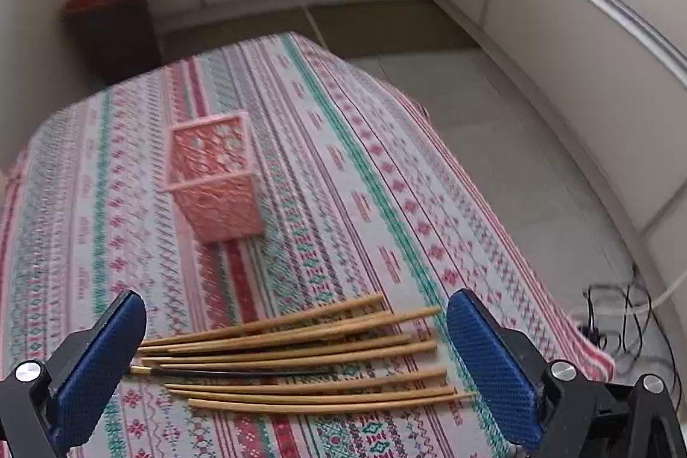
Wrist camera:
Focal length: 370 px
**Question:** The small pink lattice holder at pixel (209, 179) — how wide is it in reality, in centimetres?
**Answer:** I'd put it at 7.3 centimeters.

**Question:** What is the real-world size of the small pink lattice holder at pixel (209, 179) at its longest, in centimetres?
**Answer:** My estimate is 11.7 centimeters.

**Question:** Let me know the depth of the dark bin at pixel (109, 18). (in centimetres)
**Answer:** Looks like 82.9 centimeters.

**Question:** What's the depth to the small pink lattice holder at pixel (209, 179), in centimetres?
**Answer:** The camera is 28.6 centimeters from the small pink lattice holder at pixel (209, 179).

